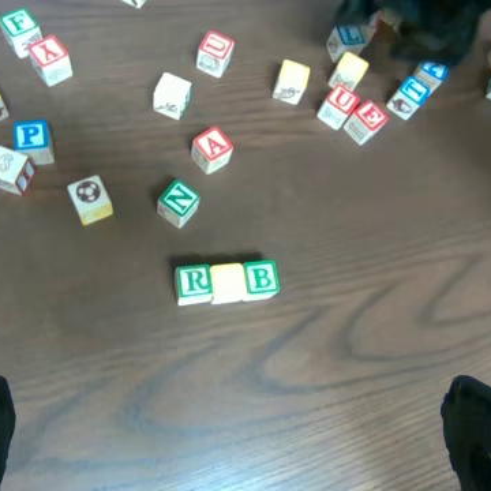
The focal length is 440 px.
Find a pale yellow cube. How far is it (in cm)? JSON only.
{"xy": [228, 273], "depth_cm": 39.7}
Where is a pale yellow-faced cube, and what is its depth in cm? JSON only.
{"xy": [292, 82], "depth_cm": 47.1}
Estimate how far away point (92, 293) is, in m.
0.40
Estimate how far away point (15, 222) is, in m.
0.41
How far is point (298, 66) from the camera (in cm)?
47.6
